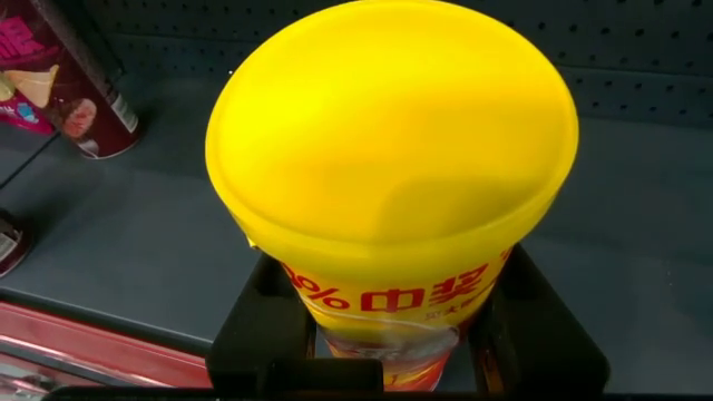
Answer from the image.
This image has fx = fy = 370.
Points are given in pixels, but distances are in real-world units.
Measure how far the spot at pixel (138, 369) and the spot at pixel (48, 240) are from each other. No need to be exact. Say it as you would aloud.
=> One hundred forty-five millimetres
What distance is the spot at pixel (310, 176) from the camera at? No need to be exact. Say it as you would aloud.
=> Fifty-eight millimetres
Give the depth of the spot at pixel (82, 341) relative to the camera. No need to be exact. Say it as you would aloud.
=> Two hundred fifty-eight millimetres
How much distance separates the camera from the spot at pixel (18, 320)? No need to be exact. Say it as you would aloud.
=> Two hundred seventy-one millimetres
